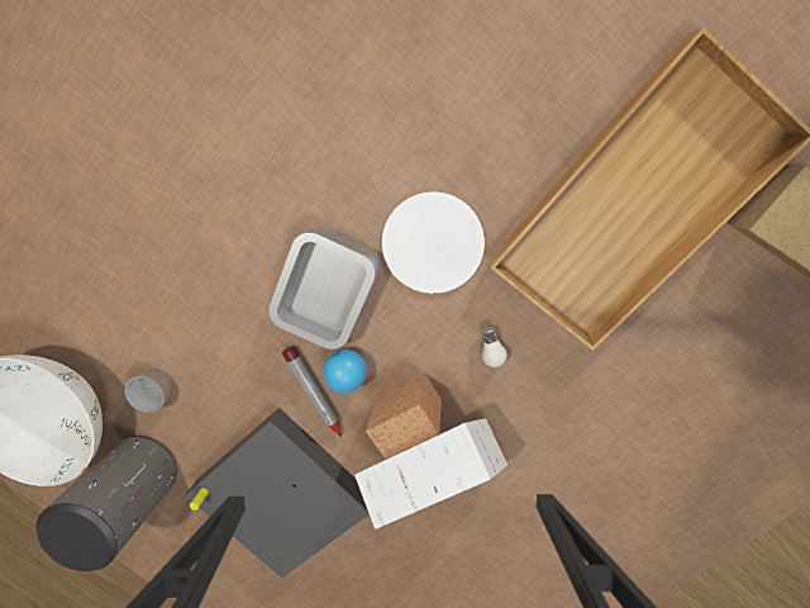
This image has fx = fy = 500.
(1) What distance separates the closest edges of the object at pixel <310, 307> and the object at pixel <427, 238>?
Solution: 0.2 inches
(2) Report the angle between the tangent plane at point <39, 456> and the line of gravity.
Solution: 34 degrees
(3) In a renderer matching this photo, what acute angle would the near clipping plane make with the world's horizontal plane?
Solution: 19 degrees
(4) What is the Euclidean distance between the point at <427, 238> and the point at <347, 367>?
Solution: 5.2 inches
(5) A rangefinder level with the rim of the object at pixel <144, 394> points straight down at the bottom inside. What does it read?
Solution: 0.8 inches
